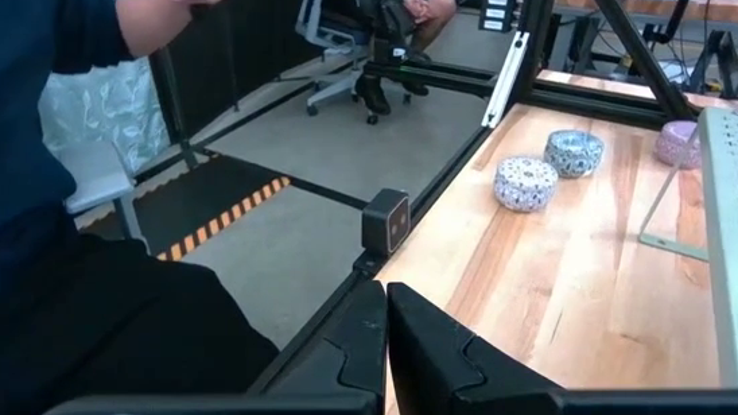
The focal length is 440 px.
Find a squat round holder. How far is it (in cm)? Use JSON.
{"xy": [525, 178], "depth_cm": 45.0}
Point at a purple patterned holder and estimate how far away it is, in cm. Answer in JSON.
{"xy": [675, 134], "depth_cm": 53.1}
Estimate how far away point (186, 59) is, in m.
2.22
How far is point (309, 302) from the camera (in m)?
1.46
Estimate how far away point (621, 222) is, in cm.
45.1
